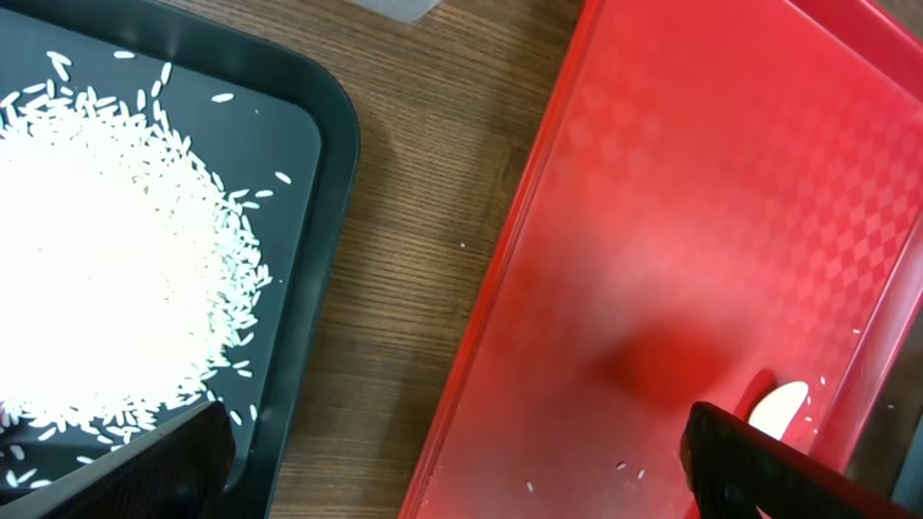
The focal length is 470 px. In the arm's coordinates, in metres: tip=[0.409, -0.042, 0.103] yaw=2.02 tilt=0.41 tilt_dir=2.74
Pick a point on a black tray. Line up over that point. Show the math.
Black tray: at (286, 124)
Going straight down, the gripper lands at: (377, 292)
Gap right in the image ≈ -0.033 m
Gap up in the image ≈ 0.068 m
Image right, in the arm's axes = (cos(yaw), sin(yaw)) = (cos(2.02), sin(2.02)) = (-0.434, 0.901)
Image up, in the arm's axes = (-sin(yaw), cos(yaw)) = (-0.901, -0.434)
Move = gap right · image right + gap up · image up = -0.033 · (-0.434, 0.901) + 0.068 · (-0.901, -0.434) = (-0.047, -0.059) m
Target = tip + move = (0.409, -0.042) + (-0.047, -0.059) = (0.362, -0.101) m
Distance to move = √((-0.047)² + (-0.059)²) = 0.075 m
Lined up before the move (within 0.02 m)? 0.075 ≥ 0.02, so no
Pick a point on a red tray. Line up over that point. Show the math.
Red tray: at (707, 271)
Going straight down, the gripper lands at: (377, 292)
Gap right in the image ≈ 0.180 m
Gap up in the image ≈ -0.002 m
Image right, in the arm's axes = (cos(yaw), sin(yaw)) = (cos(2.02), sin(2.02)) = (-0.434, 0.901)
Image up, in the arm's axes = (-sin(yaw), cos(yaw)) = (-0.901, -0.434)
Move = gap right · image right + gap up · image up = 0.180 · (-0.434, 0.901) + (-0.002) · (-0.901, -0.434) = (-0.076, 0.163) m
Target = tip + move = (0.409, -0.042) + (-0.076, 0.163) = (0.333, 0.121) m
Distance to move = √((-0.076)² + 0.163²) = 0.180 m
Lined up before the move (within 0.02 m)? 0.180 ≥ 0.02, so no
